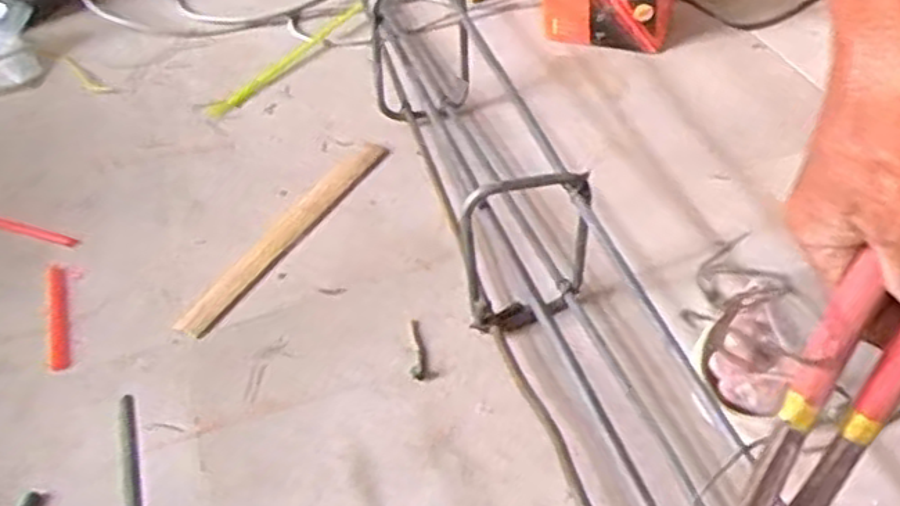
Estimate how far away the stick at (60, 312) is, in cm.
65.9
